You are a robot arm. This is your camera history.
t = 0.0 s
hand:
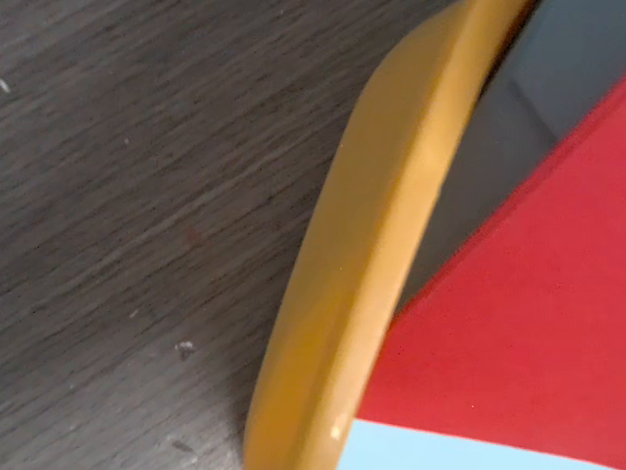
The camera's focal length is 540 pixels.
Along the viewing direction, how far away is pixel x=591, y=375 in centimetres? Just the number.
10.5
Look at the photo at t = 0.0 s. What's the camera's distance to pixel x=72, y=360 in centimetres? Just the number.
12.4
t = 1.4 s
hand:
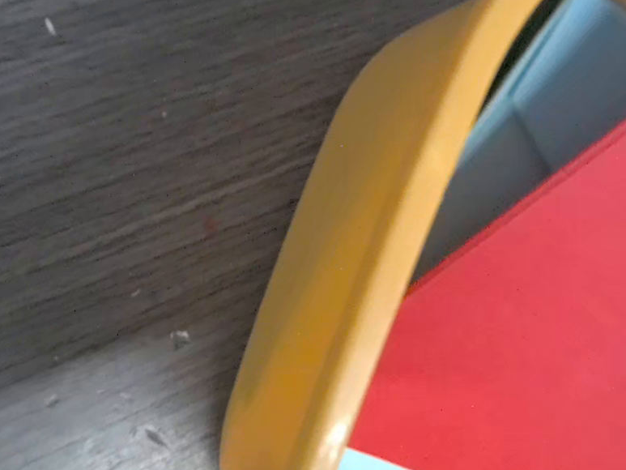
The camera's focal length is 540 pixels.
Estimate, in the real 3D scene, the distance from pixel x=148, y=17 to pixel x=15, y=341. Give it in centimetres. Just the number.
7.1
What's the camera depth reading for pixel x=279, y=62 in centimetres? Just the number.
12.8
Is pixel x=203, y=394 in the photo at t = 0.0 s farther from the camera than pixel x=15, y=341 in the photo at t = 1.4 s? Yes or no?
yes
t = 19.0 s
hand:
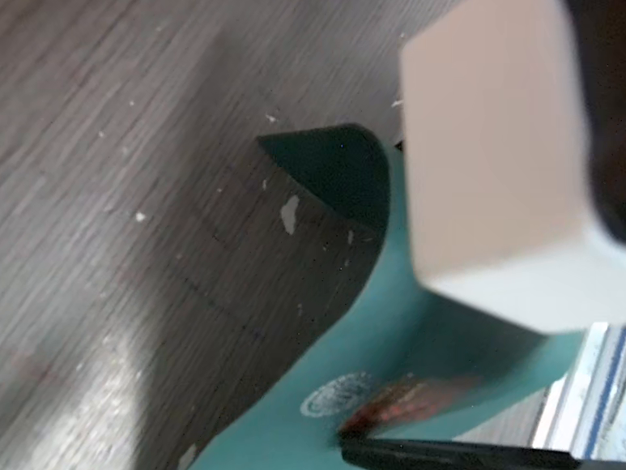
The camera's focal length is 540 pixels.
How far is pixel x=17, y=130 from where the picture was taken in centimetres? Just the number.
10.8
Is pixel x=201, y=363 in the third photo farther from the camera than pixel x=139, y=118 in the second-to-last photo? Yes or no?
yes
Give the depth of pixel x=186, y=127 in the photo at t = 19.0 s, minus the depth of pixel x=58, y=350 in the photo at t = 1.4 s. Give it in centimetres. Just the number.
2.1
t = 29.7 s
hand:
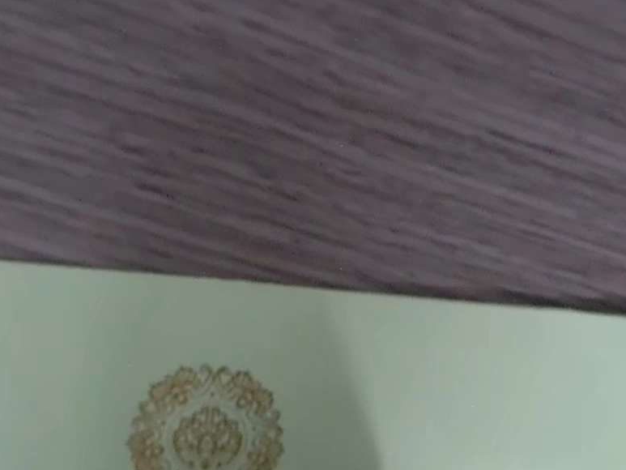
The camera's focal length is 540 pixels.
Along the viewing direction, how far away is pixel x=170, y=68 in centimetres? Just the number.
7.8
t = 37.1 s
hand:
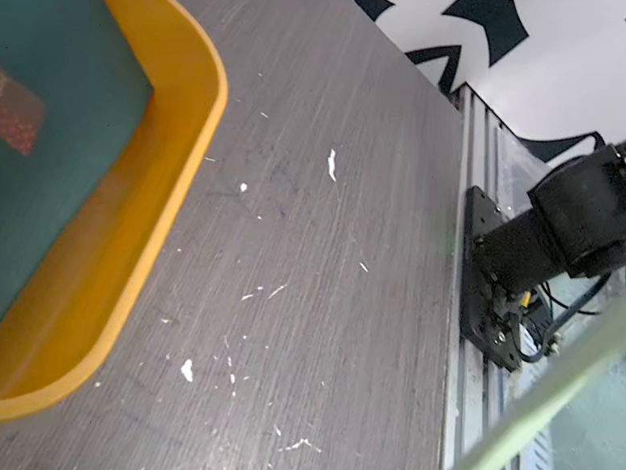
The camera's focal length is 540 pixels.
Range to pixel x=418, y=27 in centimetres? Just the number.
70.6
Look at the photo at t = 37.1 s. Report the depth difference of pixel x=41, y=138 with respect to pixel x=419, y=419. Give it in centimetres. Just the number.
-15.4
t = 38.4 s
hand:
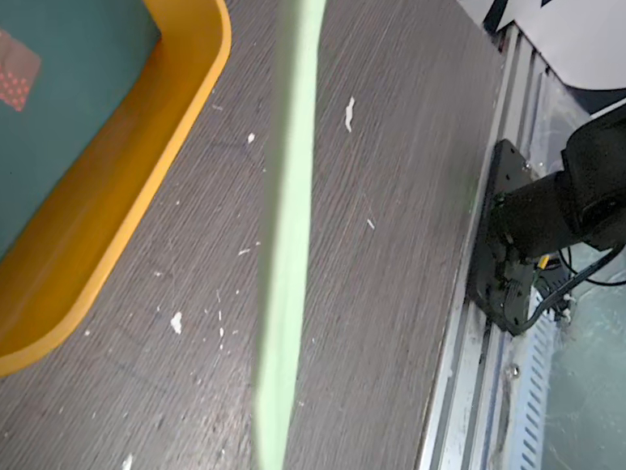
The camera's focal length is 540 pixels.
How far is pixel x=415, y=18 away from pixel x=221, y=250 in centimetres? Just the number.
36.4
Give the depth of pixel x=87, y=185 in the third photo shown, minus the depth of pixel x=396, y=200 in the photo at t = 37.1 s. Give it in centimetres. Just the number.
-38.9
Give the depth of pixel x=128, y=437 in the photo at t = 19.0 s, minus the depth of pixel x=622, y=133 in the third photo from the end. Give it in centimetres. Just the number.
3.3
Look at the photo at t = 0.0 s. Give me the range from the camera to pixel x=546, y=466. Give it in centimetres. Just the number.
12.4
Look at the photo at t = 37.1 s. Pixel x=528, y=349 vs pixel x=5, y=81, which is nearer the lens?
pixel x=5, y=81
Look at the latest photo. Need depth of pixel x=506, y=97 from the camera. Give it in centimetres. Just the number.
64.7
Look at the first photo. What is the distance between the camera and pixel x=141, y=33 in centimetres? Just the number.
12.0
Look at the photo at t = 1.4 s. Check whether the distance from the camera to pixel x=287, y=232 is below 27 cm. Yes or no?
yes
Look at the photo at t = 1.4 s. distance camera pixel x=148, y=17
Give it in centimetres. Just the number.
11.4
